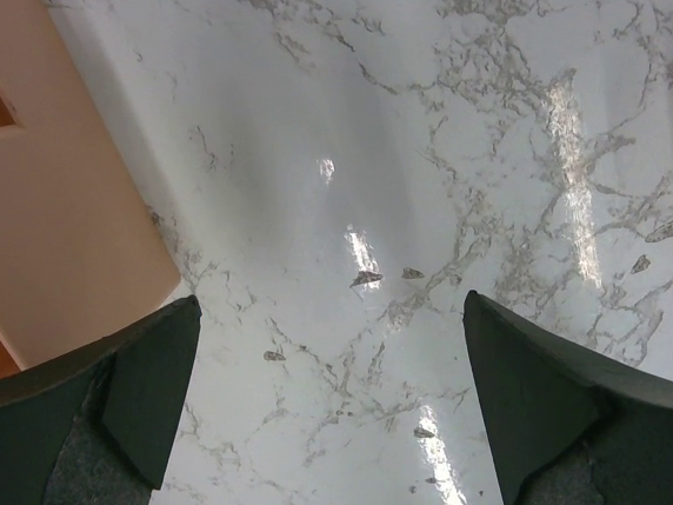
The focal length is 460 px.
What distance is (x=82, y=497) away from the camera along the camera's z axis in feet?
0.268

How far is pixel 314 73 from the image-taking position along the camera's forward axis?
172mm

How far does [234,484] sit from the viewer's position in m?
0.267

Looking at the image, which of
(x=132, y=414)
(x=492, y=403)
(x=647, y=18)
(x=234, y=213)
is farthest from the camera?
(x=234, y=213)

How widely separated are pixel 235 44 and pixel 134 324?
0.365ft

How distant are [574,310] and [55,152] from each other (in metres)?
0.214

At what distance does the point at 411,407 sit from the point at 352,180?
0.389 feet

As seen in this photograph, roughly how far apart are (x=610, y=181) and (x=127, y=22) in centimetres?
19.4

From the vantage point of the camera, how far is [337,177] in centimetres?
18.7

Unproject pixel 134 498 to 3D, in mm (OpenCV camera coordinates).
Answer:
(-45, 55, 102)

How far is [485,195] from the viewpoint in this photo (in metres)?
0.184

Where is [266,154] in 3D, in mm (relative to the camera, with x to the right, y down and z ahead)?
(-28, -40, 187)

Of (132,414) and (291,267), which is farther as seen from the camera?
(291,267)

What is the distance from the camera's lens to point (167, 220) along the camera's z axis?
20.4 cm

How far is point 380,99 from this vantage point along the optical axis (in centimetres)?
17.4

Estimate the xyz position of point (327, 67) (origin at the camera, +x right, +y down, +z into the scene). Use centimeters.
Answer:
(-0.3, -6.9, 17.1)

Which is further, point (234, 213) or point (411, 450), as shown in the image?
point (411, 450)

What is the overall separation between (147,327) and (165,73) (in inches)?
4.40

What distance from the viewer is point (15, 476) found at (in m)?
0.065

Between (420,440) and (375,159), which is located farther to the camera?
(420,440)

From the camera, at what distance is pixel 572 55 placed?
0.526 ft

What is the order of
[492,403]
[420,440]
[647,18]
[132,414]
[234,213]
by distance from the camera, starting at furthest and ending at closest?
1. [420,440]
2. [234,213]
3. [647,18]
4. [492,403]
5. [132,414]

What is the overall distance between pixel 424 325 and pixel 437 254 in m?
0.035
